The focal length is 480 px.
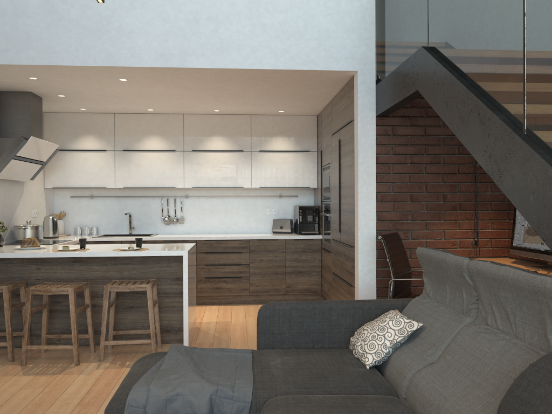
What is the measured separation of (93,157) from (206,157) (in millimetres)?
1411

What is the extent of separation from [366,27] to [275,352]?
9.59ft

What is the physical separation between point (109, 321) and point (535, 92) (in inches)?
141

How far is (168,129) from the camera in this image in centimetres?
608

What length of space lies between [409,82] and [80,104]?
385 cm

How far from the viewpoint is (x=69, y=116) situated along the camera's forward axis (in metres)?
5.98

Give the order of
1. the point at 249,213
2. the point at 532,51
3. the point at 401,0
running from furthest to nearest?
the point at 249,213 → the point at 401,0 → the point at 532,51

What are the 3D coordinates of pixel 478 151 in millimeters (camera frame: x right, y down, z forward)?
(1020, -280, 2402)

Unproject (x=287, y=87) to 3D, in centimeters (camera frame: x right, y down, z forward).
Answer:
(11, -119, 473)

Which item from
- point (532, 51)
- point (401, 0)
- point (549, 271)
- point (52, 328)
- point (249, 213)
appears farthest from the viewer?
point (249, 213)

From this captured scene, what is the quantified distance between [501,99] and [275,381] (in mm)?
1708

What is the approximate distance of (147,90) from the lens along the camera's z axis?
15.9 feet

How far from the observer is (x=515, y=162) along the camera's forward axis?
6.86ft

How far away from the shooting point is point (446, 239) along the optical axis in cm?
425

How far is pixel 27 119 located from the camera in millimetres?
4863

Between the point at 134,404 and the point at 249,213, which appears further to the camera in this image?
the point at 249,213

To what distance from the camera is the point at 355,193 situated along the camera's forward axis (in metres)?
4.27

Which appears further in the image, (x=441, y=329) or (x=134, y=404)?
(x=441, y=329)

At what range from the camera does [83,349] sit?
411 centimetres

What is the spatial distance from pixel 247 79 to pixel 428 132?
67.1 inches

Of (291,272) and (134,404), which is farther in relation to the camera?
(291,272)

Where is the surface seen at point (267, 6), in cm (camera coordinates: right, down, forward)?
(-7, -172, 410)

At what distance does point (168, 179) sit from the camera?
6086 mm
